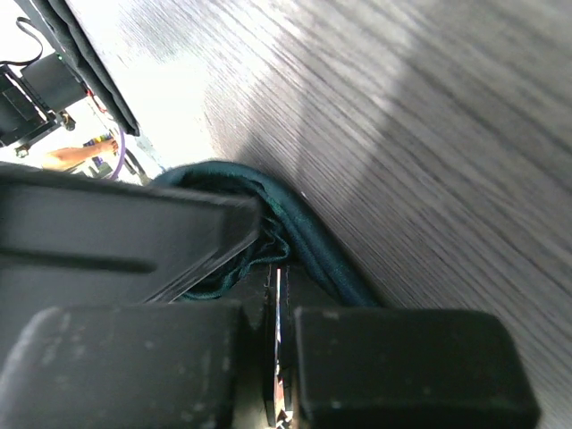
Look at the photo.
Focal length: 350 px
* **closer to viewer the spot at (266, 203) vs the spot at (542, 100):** the spot at (542, 100)
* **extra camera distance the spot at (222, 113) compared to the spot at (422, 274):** 0.041 meters
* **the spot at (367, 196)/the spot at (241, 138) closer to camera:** the spot at (367, 196)
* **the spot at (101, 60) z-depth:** 0.279 meters
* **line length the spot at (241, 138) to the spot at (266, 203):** 0.023 meters
